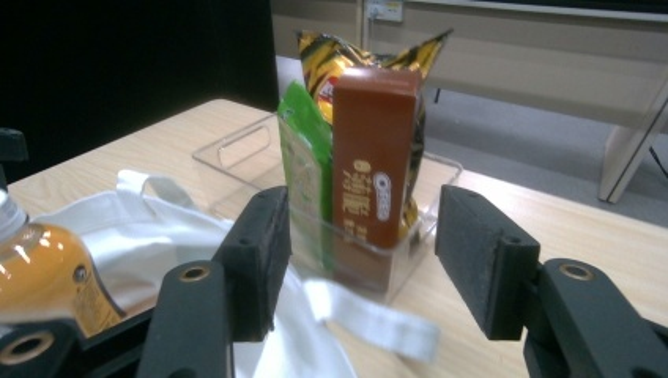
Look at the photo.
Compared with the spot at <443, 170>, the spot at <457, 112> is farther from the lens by 1.69 metres.
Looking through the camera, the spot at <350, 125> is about 0.23 metres away.
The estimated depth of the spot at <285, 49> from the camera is 1.88 metres.
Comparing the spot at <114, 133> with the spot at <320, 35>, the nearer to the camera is the spot at <320, 35>.
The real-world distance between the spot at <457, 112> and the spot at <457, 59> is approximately 0.67 metres.
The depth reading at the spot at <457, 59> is 1.42 metres.
